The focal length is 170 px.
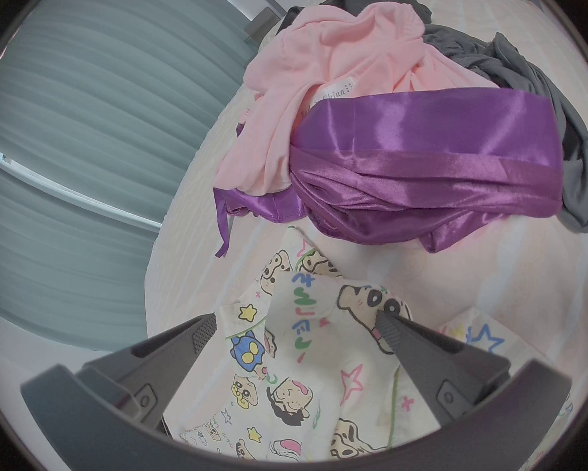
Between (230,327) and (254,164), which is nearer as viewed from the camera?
(254,164)

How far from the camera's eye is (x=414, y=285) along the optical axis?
0.100 m

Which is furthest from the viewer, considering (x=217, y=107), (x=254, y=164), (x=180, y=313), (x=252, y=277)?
(x=217, y=107)

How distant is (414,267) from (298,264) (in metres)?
0.096

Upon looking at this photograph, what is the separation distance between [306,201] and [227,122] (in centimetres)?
63.9

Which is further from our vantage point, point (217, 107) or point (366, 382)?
point (217, 107)

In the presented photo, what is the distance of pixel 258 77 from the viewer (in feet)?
0.389

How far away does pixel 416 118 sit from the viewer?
60mm

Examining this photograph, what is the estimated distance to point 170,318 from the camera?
0.373 meters

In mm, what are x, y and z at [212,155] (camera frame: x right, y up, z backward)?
(-276, 270, -511)

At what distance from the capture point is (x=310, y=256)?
15.1 centimetres

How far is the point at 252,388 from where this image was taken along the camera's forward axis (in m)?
0.141

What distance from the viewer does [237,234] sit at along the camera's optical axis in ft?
0.828

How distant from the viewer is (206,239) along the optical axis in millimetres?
326

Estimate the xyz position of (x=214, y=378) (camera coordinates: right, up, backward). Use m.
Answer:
(-0.119, -0.217, -0.199)

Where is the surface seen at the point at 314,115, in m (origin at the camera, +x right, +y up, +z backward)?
(0.013, 0.075, -0.093)

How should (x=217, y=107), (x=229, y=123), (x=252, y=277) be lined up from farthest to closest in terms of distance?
(x=217, y=107)
(x=229, y=123)
(x=252, y=277)

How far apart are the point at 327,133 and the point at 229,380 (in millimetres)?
289

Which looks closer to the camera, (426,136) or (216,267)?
(426,136)

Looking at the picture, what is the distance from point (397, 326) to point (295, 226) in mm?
133

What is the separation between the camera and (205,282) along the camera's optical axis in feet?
0.928

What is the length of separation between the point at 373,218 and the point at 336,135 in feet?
0.181

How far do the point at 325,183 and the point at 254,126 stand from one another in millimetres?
79
